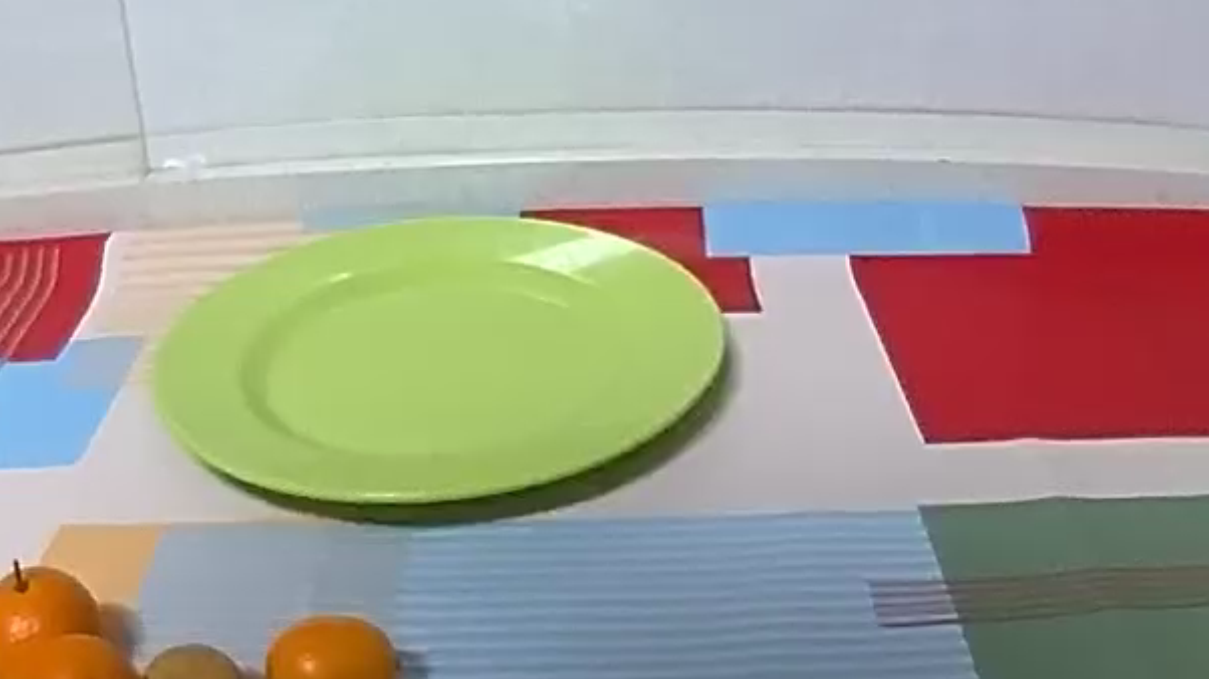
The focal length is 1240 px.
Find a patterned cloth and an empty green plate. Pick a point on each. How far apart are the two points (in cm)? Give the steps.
Patterned cloth: at (1121, 348), depth ≈ 49.2 cm
Empty green plate: at (442, 360), depth ≈ 48.8 cm
Offset across the image ≈ 28.6 cm
Depth offset = 49.2 - 48.8 = 0.4 cm
Total distance = sqrt(offset across the image^2 + depth offset^2) = sqrt(28.6^2 + 0.4^2) = 28.6 cm
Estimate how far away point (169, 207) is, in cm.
57.9
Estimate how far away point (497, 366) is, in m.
0.480
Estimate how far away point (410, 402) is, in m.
0.463
